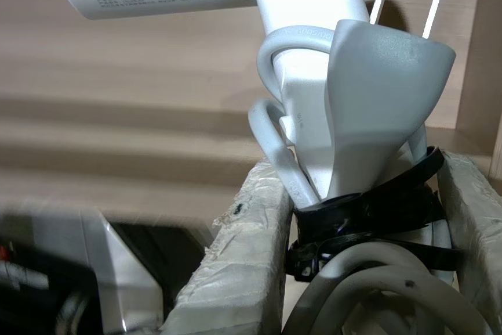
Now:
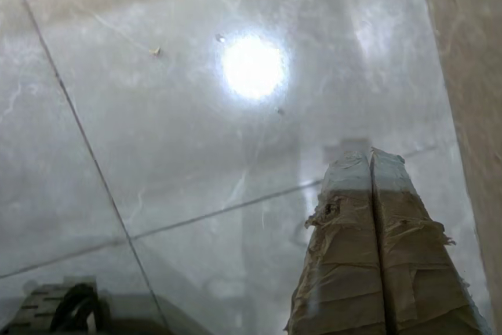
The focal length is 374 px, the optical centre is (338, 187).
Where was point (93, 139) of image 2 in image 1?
hidden
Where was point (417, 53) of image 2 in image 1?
hidden
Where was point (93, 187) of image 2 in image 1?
hidden
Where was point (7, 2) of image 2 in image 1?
out of view
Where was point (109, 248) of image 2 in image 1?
hidden
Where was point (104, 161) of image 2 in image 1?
hidden
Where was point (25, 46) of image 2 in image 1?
out of view
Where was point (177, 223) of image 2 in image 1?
hidden
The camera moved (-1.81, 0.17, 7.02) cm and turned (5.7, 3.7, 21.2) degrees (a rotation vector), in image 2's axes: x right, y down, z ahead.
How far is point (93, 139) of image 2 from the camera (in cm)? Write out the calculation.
Same point in image 1: hidden, so can't triangulate
Depth by eye ≈ 56.3 cm
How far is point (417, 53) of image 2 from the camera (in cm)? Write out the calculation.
Same point in image 1: hidden, so can't triangulate
Depth by eye ≈ 59.2 cm
